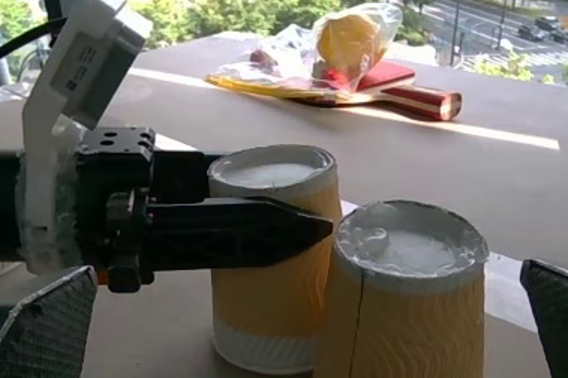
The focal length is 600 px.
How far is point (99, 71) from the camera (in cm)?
22.0
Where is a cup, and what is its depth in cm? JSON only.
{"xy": [399, 371], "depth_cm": 20.0}
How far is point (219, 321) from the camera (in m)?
0.275
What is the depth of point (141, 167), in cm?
23.7
